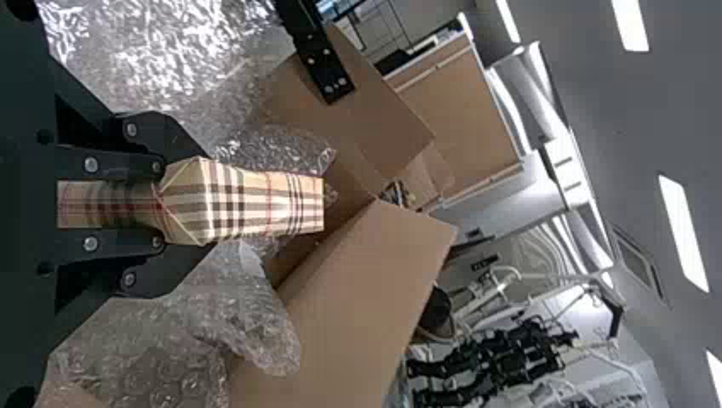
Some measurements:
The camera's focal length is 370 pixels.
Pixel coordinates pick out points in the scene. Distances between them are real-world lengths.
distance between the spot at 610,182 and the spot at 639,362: 329.6 cm
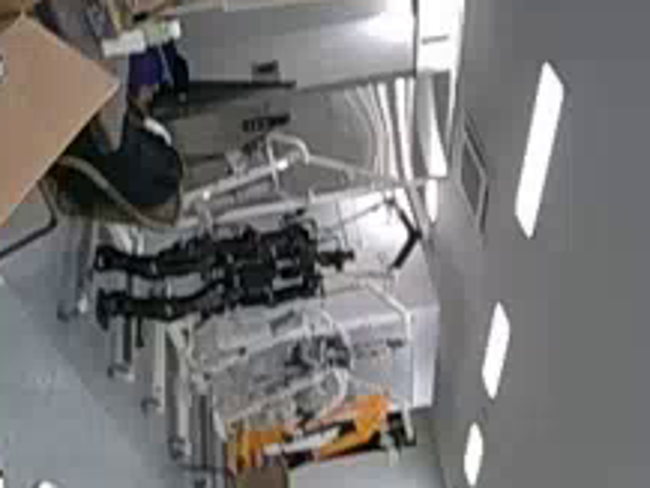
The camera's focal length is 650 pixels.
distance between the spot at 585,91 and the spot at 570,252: 96.9 cm
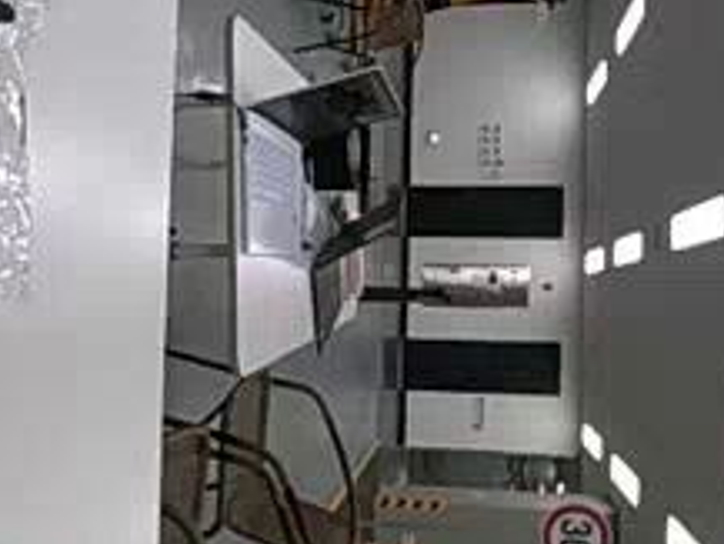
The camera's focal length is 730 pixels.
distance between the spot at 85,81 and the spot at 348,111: 89.9 cm
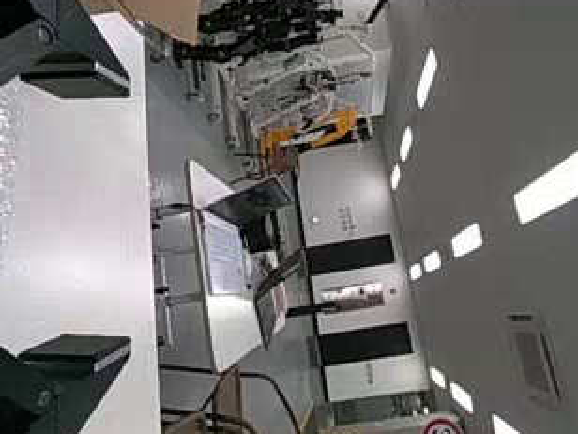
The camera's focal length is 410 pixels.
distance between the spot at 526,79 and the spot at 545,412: 284.7 cm
